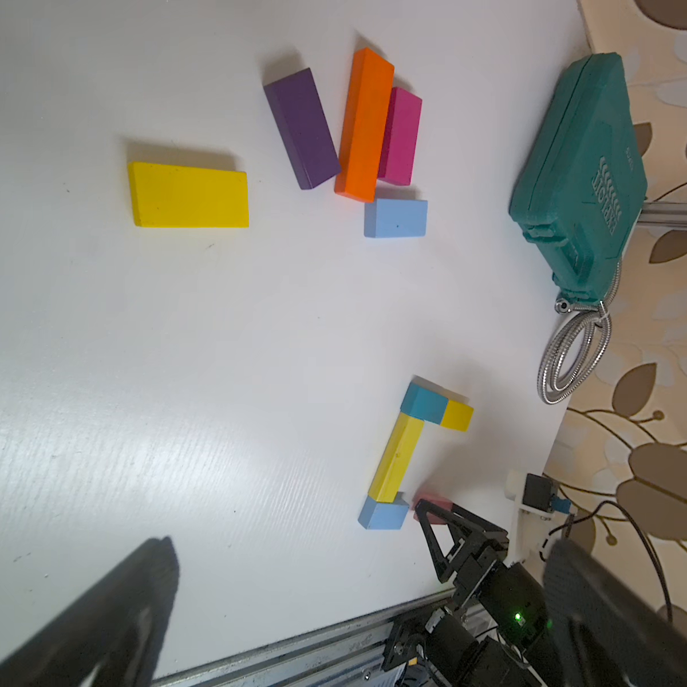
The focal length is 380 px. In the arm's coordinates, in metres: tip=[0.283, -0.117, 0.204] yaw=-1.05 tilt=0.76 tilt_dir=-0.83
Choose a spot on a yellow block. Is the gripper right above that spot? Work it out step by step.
Yellow block: pixel (181, 196)
Where the gripper would land: (145, 355)
Offset right in the image ≈ 0.028 m
Offset up in the image ≈ 0.082 m
Image right, in the arm's axes = (cos(yaw), sin(yaw)) = (cos(-1.05), sin(-1.05)) = (0.498, -0.867)
Image up, in the arm's axes = (-sin(yaw), cos(yaw)) = (0.867, 0.498)
Move = offset right × image right + offset up × image up = 0.028 × (0.498, -0.867) + 0.082 × (0.867, 0.498) = (0.085, 0.017) m
New position = tip + move = (0.283, -0.117) + (0.085, 0.017) = (0.368, -0.100) m
Distance to move = √(0.085² + 0.017²) = 0.087 m
Lined up (within 0.02 m)? 0.087 ≥ 0.02, so no
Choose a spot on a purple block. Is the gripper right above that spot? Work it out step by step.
Purple block: pixel (291, 94)
Where the gripper would land: (145, 355)
Offset right in the image ≈ 0.100 m
Offset up in the image ≈ 0.138 m
Image right, in the arm's axes = (cos(yaw), sin(yaw)) = (cos(-1.05), sin(-1.05)) = (0.498, -0.867)
Image up, in the arm's axes = (-sin(yaw), cos(yaw)) = (0.867, 0.498)
Move = offset right × image right + offset up × image up = 0.100 × (0.498, -0.867) + 0.138 × (0.867, 0.498) = (0.169, -0.018) m
New position = tip + move = (0.283, -0.117) + (0.169, -0.018) = (0.452, -0.135) m
Distance to move = √(0.169² + (-0.018)²) = 0.170 m
Lined up (within 0.02 m)? 0.170 ≥ 0.02, so no
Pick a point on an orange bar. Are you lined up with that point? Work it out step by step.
Orange bar: pixel (371, 72)
Where the gripper would land: (145, 355)
Offset right in the image ≈ 0.162 m
Offset up in the image ≈ 0.158 m
Image right, in the arm's axes = (cos(yaw), sin(yaw)) = (cos(-1.05), sin(-1.05)) = (0.498, -0.867)
Image up, in the arm's axes = (-sin(yaw), cos(yaw)) = (0.867, 0.498)
Move = offset right × image right + offset up × image up = 0.162 × (0.498, -0.867) + 0.158 × (0.867, 0.498) = (0.218, -0.062) m
New position = tip + move = (0.283, -0.117) + (0.218, -0.062) = (0.501, -0.179) m
Distance to move = √(0.218² + (-0.062)²) = 0.227 m
Lined up (within 0.02 m)? 0.227 ≥ 0.02, so no
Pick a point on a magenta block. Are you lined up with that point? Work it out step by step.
Magenta block: pixel (402, 125)
Where the gripper would land: (145, 355)
Offset right in the image ≈ 0.193 m
Offset up in the image ≈ 0.131 m
Image right, in the arm's axes = (cos(yaw), sin(yaw)) = (cos(-1.05), sin(-1.05)) = (0.498, -0.867)
Image up, in the arm's axes = (-sin(yaw), cos(yaw)) = (0.867, 0.498)
Move = offset right × image right + offset up × image up = 0.193 × (0.498, -0.867) + 0.131 × (0.867, 0.498) = (0.210, -0.102) m
New position = tip + move = (0.283, -0.117) + (0.210, -0.102) = (0.493, -0.219) m
Distance to move = √(0.210² + (-0.102)²) = 0.233 m
Lined up (within 0.02 m)? 0.233 ≥ 0.02, so no
